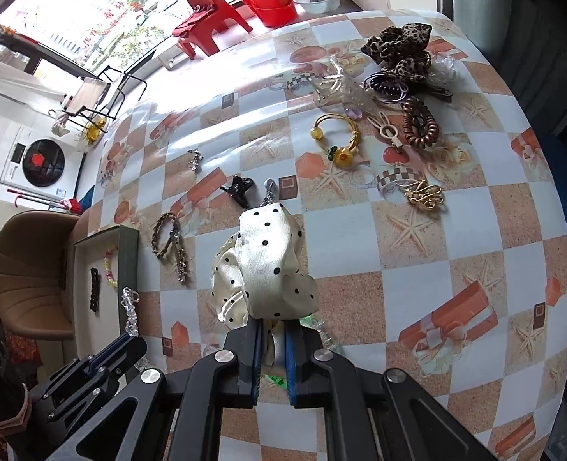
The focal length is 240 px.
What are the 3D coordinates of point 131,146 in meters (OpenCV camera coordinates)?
(-0.295, -0.173, 0.382)

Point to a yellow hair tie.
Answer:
[336, 139]

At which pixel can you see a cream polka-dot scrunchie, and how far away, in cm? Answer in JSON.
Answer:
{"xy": [270, 272], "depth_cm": 9.2}

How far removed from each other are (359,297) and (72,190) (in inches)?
100.49

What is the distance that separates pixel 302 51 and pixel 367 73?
107 millimetres

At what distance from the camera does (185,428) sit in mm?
38

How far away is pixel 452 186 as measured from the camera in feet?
0.614

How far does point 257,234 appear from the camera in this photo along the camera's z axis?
102 millimetres

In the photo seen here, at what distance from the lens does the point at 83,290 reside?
35.2 centimetres

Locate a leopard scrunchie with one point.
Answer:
(401,49)

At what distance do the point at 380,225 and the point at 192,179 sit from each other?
236mm

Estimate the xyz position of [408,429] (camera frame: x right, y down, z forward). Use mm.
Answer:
(32, 48, 37)

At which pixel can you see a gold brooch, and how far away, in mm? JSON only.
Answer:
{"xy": [423, 194], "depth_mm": 195}

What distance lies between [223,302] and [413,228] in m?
0.171

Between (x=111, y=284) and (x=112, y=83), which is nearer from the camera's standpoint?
(x=111, y=284)

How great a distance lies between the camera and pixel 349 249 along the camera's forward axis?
8.29 inches

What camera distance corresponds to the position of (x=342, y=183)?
226 millimetres

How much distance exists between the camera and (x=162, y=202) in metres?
0.311

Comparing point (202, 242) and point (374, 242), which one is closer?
point (374, 242)

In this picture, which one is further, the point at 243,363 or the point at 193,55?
the point at 193,55

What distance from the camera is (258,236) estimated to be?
10.1 cm
